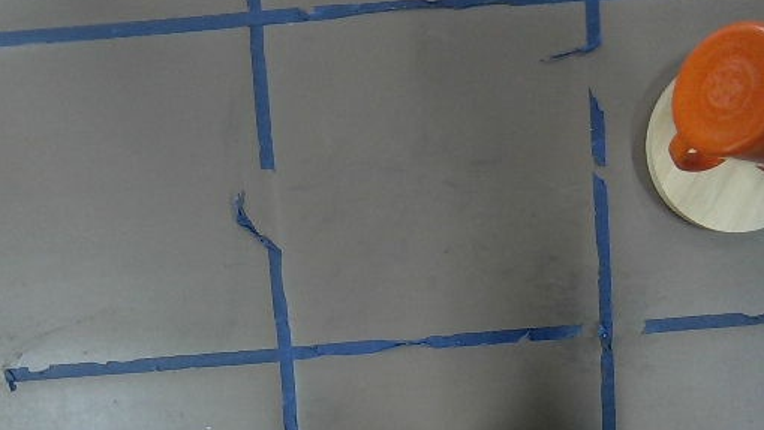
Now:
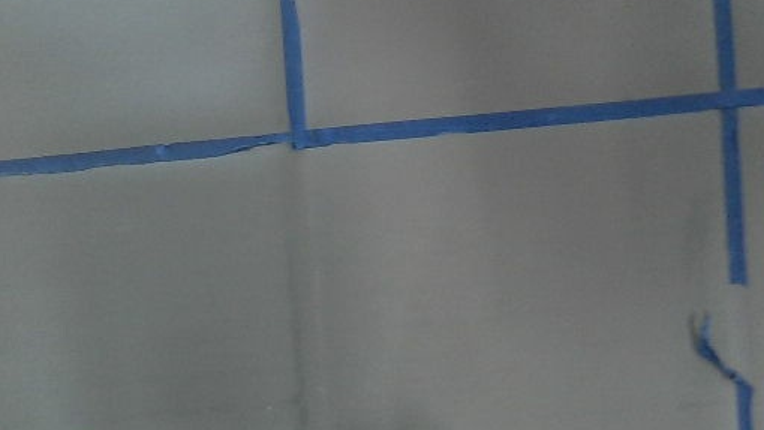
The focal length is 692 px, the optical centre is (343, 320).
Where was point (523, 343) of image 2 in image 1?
[99, 214]
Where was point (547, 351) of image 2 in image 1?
[118, 220]
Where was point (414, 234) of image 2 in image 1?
[9, 124]
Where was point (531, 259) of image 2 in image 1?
[103, 146]
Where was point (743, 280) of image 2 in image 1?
[272, 166]
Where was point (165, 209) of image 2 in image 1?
out of view
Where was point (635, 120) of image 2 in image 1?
[183, 32]
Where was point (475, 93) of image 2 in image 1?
[54, 8]
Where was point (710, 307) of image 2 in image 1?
[246, 186]
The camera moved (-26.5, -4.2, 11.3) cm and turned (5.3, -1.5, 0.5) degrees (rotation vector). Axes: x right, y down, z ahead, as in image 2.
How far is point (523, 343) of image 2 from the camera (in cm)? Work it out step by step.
Same point in image 1: (99, 214)
Lens distortion: small
Corrected for the turn = (99, 214) rotated by (-5.3, 1.5, -0.5) degrees = (121, 281)
Disparity in x = 121 - 523 = -402 px
Pixels from centre = 121 - 343 = -222 px
Depth = (focal length * move right - pixels from centre * move ahead) / disparity = (692 * (-26.5) - (-222) * 11.3) / (-402) = (-18338 - (-2508.6)) / (-402) = -15829.4 / (-402) = 39.4 cm
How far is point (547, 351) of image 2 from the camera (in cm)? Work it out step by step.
Same point in image 1: (118, 220)
Lens distortion: small
Corrected for the turn = (118, 220) rotated by (-5.3, 1.5, -0.5) degrees = (139, 287)
Disparity in x = 139 - 547 = -408 px
Pixels from centre = 139 - 343 = -204 px
Depth = (focal length * move right - pixels from centre * move ahead) / disparity = (692 * (-26.5) - (-204) * 11.3) / (-408) = (-18338 - (-2305.2)) / (-408) = -16032.8 / (-408) = 39.3 cm
